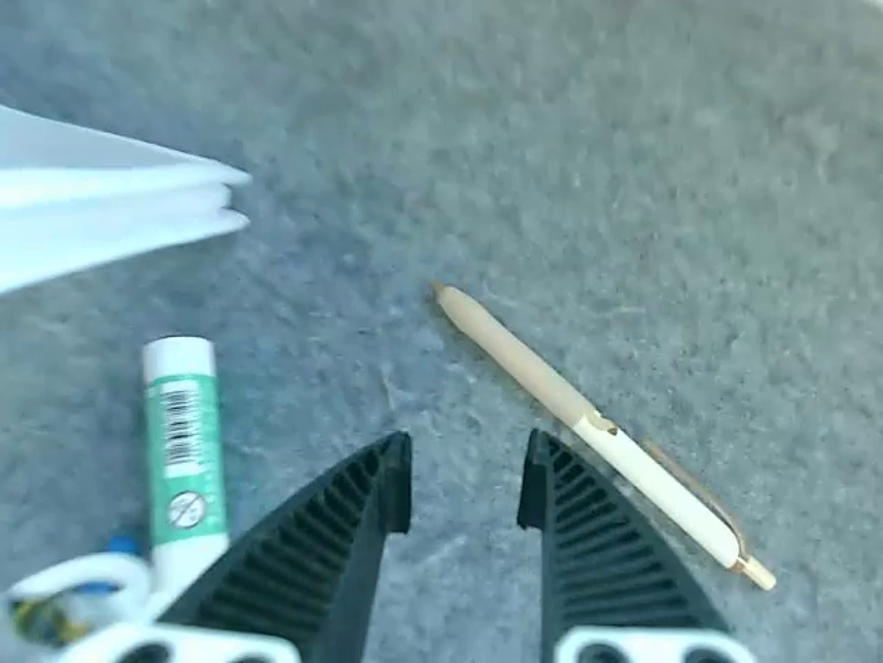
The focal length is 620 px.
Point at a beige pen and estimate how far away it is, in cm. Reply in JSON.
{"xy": [578, 416], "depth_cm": 20.7}
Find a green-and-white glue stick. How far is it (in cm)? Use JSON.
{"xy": [184, 463], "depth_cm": 17.9}
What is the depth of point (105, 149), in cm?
22.6
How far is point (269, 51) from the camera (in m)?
0.248
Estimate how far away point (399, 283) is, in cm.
22.1
